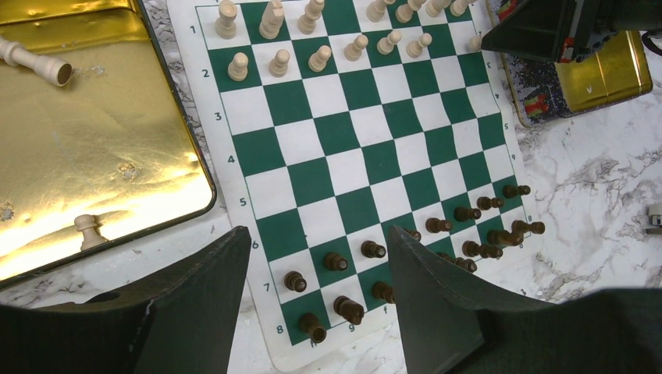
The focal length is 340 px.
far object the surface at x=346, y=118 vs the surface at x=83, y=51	surface at x=346, y=118
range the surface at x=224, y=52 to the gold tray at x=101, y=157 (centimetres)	12.7
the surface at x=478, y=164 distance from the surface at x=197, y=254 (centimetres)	33.7
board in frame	Yes
